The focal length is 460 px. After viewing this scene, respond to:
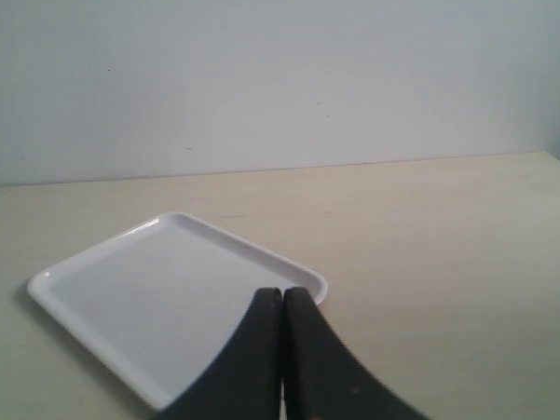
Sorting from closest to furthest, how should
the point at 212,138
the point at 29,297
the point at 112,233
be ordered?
1. the point at 29,297
2. the point at 112,233
3. the point at 212,138

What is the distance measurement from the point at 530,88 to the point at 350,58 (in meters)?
0.279

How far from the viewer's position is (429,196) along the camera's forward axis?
0.620m

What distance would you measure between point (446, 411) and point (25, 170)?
64.6 cm

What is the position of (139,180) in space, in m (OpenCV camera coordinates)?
(-0.217, -0.046, 0.707)

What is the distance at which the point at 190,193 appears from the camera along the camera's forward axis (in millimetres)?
660

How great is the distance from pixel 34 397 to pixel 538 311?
427 mm

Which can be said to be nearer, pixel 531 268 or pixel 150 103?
pixel 531 268

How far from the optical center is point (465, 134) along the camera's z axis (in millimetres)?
715

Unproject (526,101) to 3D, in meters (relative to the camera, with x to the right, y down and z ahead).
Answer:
(0.371, -0.164, 0.693)

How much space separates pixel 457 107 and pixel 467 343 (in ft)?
1.361

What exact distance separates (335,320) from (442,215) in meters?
0.237

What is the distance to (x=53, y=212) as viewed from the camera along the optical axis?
62.2 centimetres

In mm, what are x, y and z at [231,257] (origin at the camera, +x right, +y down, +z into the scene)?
(-54, 52, 510)

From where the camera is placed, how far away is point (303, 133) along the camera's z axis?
0.692 m

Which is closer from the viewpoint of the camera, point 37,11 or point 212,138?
point 37,11

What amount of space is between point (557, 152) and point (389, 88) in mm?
311

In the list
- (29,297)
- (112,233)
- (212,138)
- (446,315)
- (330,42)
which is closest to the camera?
(446,315)

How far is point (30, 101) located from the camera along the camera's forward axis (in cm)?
63.3

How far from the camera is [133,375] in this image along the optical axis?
0.369 m

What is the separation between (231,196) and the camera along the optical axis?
0.642 metres

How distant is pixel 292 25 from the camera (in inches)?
23.79

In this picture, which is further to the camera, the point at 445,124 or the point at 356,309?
the point at 445,124
